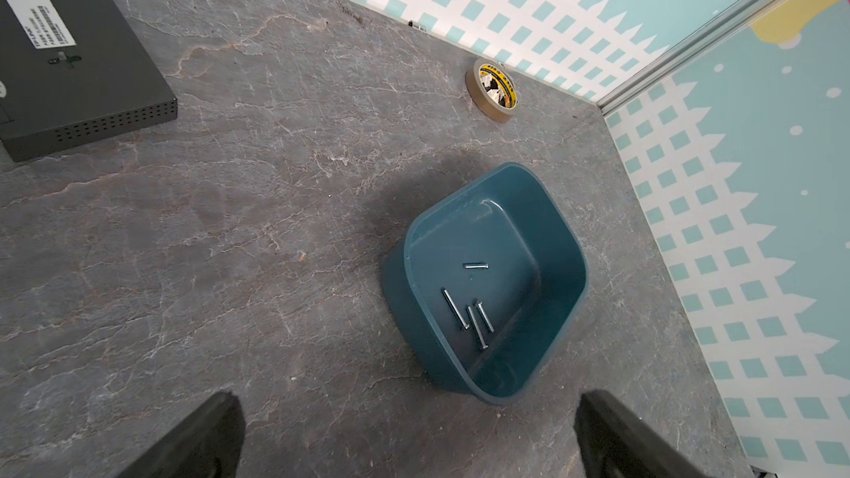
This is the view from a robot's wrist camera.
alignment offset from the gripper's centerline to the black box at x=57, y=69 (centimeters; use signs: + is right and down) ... -22.7, -6.5
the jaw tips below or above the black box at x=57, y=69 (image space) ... below
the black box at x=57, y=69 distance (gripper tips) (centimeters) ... 29.8
